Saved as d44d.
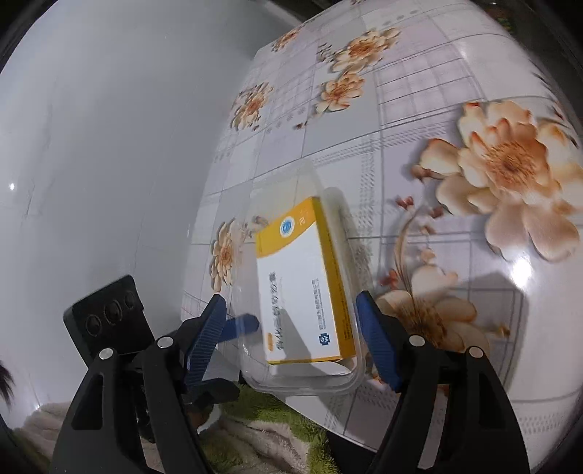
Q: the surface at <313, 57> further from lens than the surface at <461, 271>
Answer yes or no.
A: yes
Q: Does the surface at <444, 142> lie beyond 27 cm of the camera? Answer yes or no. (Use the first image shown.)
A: no
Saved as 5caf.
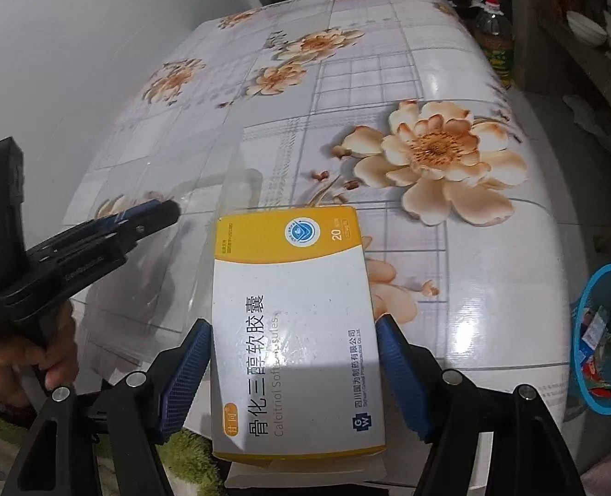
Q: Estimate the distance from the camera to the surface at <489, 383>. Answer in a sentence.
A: The surface at <489, 383> appears at a camera distance of 10.4 cm.
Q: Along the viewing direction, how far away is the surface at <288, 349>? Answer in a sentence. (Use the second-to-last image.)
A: From where the picture was taken, the surface at <288, 349> is about 14.3 cm away.
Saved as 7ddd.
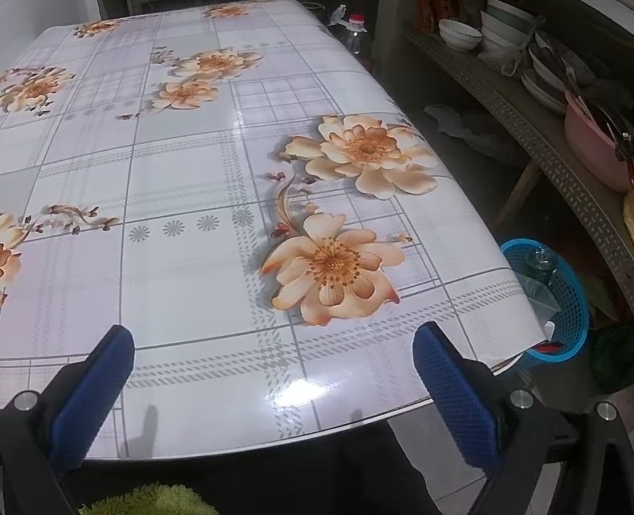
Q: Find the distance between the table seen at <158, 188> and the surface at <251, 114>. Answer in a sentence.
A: The actual distance between the table seen at <158, 188> and the surface at <251, 114> is close to 12.4 cm.
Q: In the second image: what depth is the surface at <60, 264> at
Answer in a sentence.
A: The surface at <60, 264> lies at roughly 10.1 cm from the camera.
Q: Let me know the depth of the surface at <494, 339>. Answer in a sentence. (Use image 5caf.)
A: Relative to the camera, the surface at <494, 339> sits at a depth of 11.2 cm.
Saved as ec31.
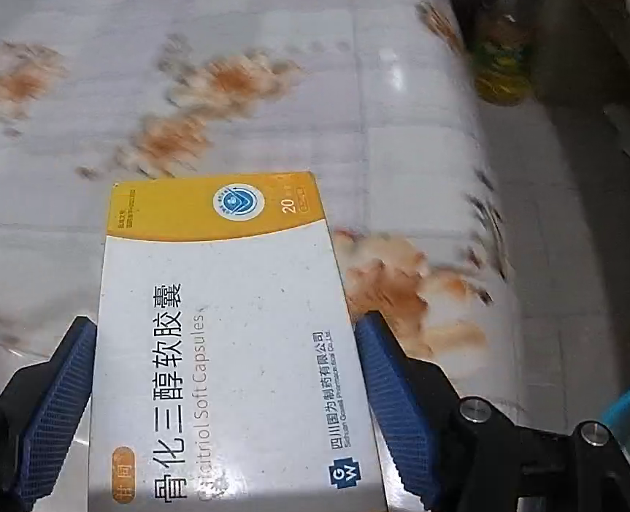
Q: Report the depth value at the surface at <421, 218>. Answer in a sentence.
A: As far as I can tell, the surface at <421, 218> is 26.7 cm from the camera.
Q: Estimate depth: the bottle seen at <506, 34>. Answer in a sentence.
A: The bottle seen at <506, 34> is at a depth of 84.9 cm.
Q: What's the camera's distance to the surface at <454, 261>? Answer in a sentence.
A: The range from the camera to the surface at <454, 261> is 24.8 cm.
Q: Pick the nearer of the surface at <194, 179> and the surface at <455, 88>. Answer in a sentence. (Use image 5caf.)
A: Of the two, the surface at <194, 179> and the surface at <455, 88>, the one nearest the camera is the surface at <455, 88>.
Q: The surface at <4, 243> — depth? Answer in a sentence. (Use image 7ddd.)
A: As far as I can tell, the surface at <4, 243> is 19.4 cm from the camera.
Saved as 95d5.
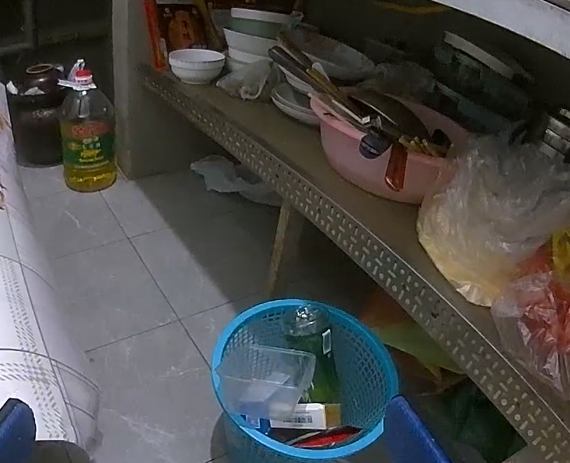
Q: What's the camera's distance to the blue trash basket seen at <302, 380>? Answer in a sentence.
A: As far as I can tell, the blue trash basket seen at <302, 380> is 51.5 cm from the camera.
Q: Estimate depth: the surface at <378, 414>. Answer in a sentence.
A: From the viewpoint of this photo, the surface at <378, 414> is 53.3 cm away.
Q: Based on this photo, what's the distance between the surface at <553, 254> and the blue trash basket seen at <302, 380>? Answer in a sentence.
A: The direct distance between the surface at <553, 254> and the blue trash basket seen at <302, 380> works out to 34.0 cm.
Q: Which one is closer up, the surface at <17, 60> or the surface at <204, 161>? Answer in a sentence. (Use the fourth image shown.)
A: The nearer to the camera, of the surface at <17, 60> and the surface at <204, 161>, is the surface at <204, 161>.
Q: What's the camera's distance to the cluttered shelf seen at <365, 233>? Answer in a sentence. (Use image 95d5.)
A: The depth at the cluttered shelf seen at <365, 233> is 55.7 cm.
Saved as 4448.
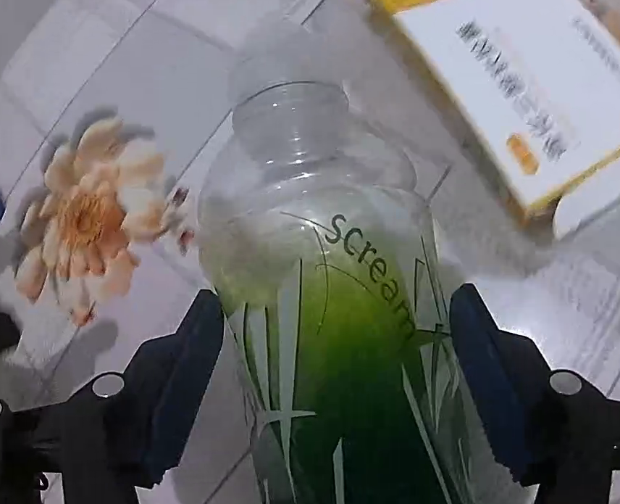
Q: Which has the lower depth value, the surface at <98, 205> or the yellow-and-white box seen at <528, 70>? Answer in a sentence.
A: Between the surface at <98, 205> and the yellow-and-white box seen at <528, 70>, the one closer to the camera is the yellow-and-white box seen at <528, 70>.
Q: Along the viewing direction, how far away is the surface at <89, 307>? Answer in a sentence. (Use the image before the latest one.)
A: From the lens, the surface at <89, 307> is about 82.6 cm away.
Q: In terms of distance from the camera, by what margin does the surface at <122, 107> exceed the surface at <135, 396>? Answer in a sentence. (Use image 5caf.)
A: The distance from the camera to the surface at <122, 107> minus the distance to the surface at <135, 396> comes out to 36.6 cm.
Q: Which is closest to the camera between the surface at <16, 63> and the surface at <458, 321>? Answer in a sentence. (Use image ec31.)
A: Depth-wise, of the surface at <16, 63> and the surface at <458, 321>, the nearer is the surface at <458, 321>.
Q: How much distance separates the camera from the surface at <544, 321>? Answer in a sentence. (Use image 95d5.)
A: In camera coordinates, the surface at <544, 321> has a depth of 36.5 cm.
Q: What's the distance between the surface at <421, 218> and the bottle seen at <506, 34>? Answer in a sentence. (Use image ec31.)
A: The actual distance between the surface at <421, 218> and the bottle seen at <506, 34> is close to 82.9 cm.
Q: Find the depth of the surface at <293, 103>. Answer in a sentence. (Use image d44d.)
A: The depth of the surface at <293, 103> is 28.6 cm.
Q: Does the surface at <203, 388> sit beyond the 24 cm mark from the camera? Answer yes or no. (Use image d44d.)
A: no
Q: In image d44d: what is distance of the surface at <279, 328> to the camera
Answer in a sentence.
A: The photo places the surface at <279, 328> at a depth of 15.4 cm.
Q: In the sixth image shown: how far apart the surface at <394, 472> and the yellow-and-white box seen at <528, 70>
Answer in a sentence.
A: From the surface at <394, 472> to the yellow-and-white box seen at <528, 70> it is 12.1 cm.
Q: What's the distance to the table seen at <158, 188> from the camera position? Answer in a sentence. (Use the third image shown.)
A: The camera's distance to the table seen at <158, 188> comes out to 24.4 cm.
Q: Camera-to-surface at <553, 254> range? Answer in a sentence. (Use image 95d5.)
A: From the lens, the surface at <553, 254> is about 41.9 cm away.
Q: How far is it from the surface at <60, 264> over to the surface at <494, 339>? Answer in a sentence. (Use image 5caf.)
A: distance from the surface at <60, 264> to the surface at <494, 339> is roughly 21.8 cm
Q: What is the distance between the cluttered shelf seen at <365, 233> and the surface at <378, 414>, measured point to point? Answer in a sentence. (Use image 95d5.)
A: distance from the cluttered shelf seen at <365, 233> to the surface at <378, 414> is roughly 24.0 cm
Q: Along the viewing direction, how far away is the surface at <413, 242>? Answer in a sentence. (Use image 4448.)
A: The z-distance from the camera to the surface at <413, 242> is 10.3 cm.
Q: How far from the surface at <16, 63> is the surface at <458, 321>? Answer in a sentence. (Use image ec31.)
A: distance from the surface at <458, 321> to the surface at <16, 63> is roughly 55.0 cm
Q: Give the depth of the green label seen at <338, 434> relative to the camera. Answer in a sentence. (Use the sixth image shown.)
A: The z-distance from the camera to the green label seen at <338, 434> is 8.2 cm.
